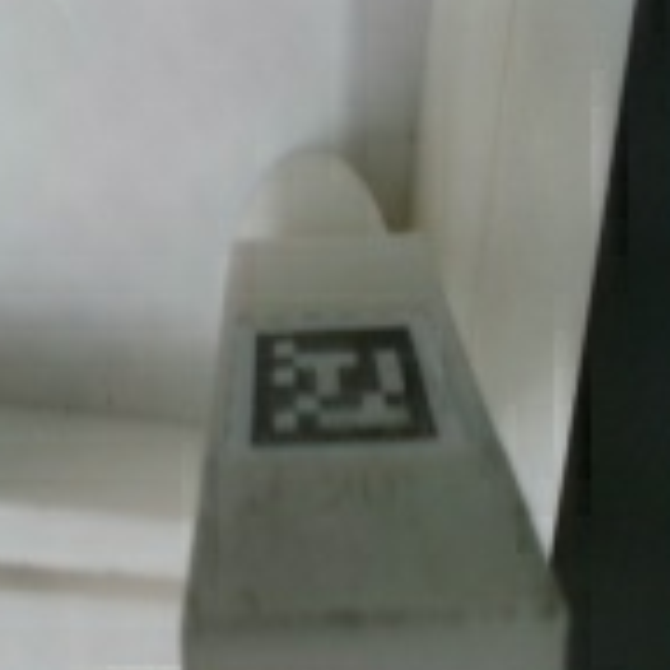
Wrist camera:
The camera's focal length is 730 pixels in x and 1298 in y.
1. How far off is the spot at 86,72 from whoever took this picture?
13.7 cm.
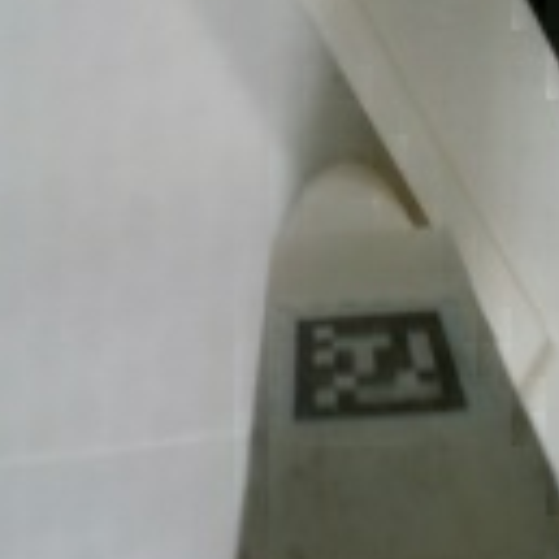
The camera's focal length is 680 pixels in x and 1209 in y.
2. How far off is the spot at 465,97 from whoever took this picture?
12.0 cm.
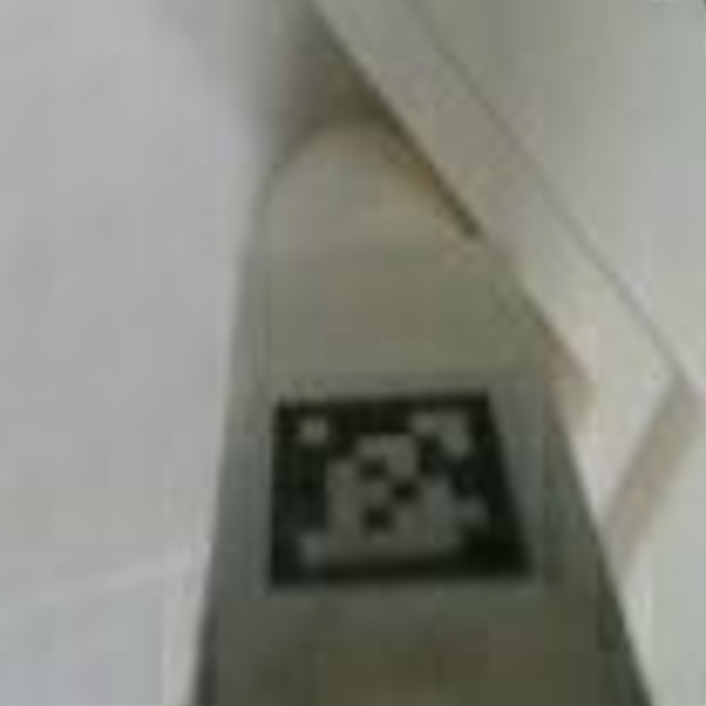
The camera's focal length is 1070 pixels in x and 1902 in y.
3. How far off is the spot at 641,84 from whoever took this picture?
12.0 cm.
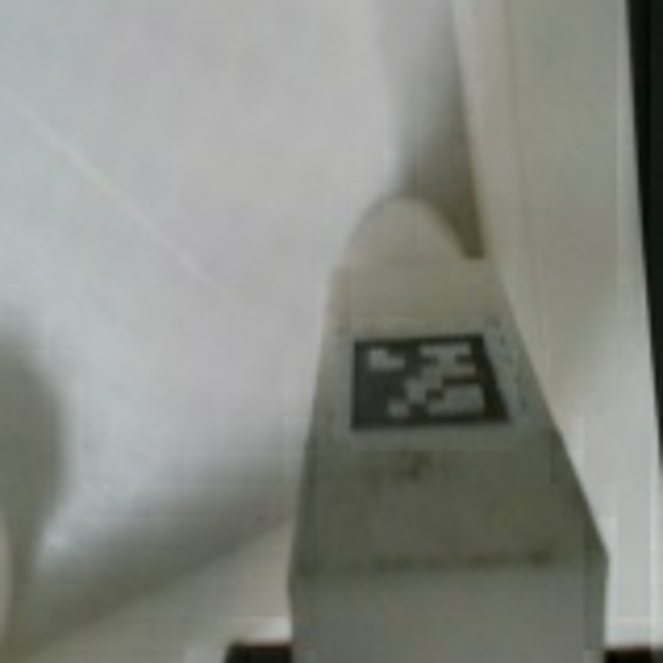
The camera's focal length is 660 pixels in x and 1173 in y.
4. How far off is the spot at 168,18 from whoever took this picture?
13.9 cm.
